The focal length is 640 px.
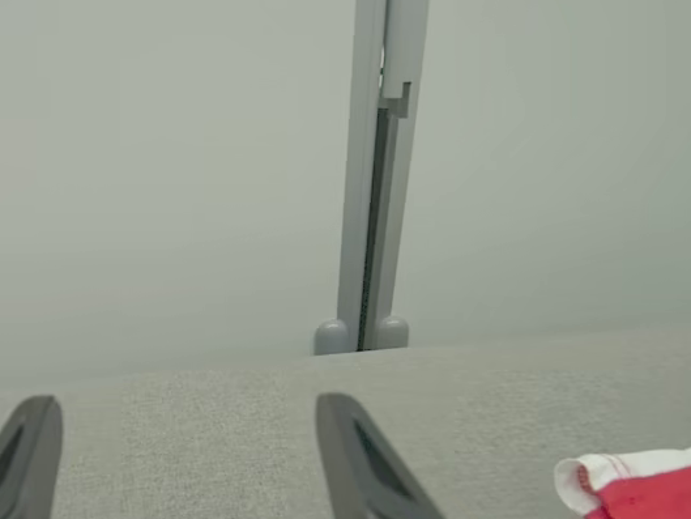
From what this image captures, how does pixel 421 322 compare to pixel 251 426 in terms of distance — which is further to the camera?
pixel 421 322

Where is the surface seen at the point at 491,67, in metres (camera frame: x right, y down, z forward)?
(0.143, -0.192, 0.740)

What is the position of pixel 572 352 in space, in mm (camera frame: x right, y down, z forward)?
(150, 65, 468)

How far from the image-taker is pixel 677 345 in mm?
485

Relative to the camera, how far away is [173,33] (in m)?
0.63

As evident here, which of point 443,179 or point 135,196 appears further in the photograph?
point 443,179

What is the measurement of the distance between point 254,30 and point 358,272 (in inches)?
11.37

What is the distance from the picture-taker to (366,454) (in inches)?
3.59

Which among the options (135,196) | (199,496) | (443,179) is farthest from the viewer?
(443,179)

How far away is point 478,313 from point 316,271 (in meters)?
0.22

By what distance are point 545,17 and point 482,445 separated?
1.744 feet

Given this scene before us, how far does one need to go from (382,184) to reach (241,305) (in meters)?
0.21

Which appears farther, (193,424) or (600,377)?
(600,377)

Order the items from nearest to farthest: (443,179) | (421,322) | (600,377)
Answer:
(600,377), (443,179), (421,322)

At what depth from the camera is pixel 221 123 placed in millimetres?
675

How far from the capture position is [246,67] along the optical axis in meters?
0.67

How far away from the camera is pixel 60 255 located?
26.22 inches

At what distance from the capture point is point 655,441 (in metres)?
0.35

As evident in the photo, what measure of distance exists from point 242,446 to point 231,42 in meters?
0.45

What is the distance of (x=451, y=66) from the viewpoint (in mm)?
727

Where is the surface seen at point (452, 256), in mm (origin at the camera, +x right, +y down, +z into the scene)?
(121, 0, 807)

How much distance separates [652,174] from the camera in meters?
0.84

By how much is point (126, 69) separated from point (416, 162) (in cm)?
32.1
